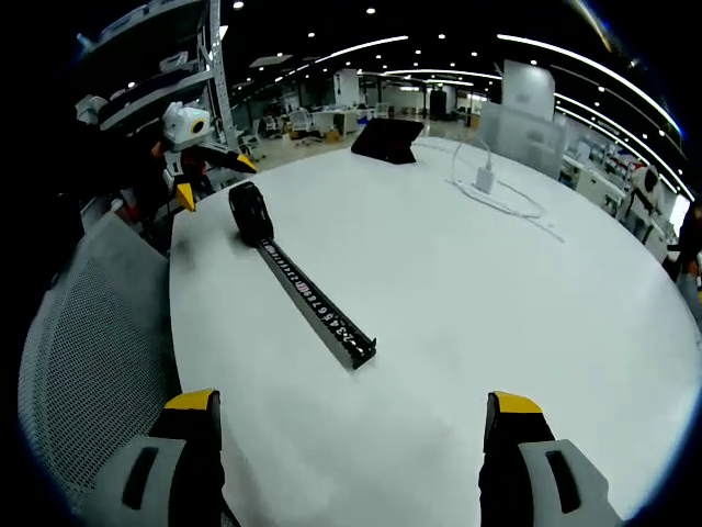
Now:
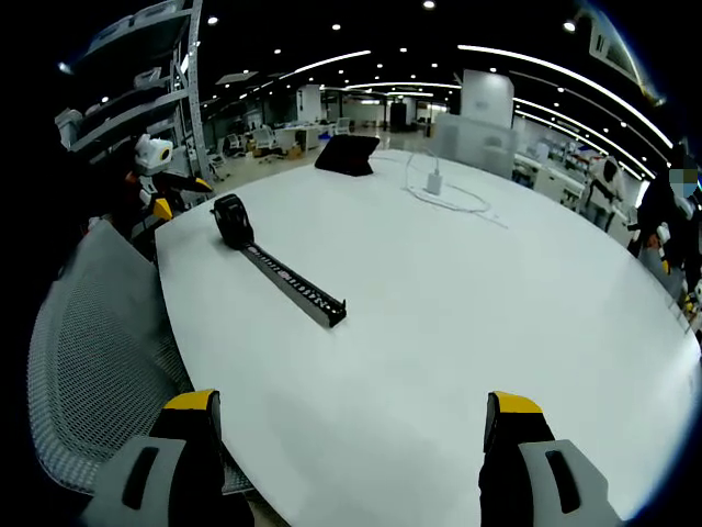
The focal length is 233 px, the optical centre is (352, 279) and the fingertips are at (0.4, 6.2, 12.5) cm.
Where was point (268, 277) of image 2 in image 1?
[281, 279]
